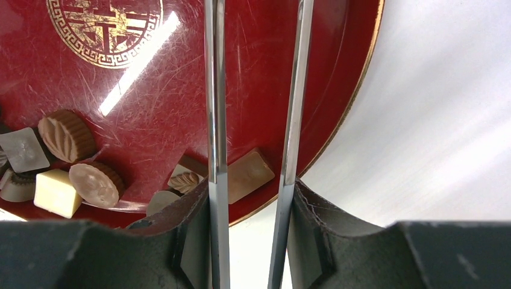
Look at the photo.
### For someone facing the lens head-on, which arm, left or right, would have to reach across their body to touch the gold emblem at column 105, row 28?
left

### Suppose the image were accidentally flipped left-to-right. On which side of centre would the gold emblem then be, right or left?
right

